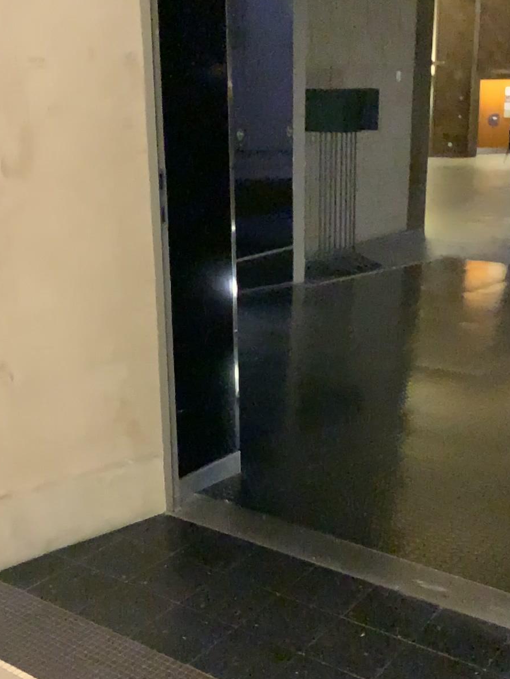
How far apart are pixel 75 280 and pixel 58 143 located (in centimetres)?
39

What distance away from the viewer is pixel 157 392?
290cm

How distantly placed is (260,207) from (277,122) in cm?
30

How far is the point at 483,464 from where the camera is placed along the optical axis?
3.46 meters

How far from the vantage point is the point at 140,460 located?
115 inches

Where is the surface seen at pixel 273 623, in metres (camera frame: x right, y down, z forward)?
(0.05, 0.75, 2.38)

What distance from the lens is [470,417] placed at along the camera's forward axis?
3839 mm

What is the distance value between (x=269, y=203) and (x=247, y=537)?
3.87 feet

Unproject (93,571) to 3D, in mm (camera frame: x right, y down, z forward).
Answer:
(-472, 680, 2649)

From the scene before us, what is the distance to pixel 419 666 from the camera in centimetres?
218

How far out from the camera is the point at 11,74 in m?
2.42

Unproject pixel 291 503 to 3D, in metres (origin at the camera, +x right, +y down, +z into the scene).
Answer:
(0.12, 0.57, 3.12)

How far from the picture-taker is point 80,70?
2543 millimetres

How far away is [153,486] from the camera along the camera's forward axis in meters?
2.98

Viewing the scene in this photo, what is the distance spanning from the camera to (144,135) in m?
2.67

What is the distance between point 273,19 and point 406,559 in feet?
5.85
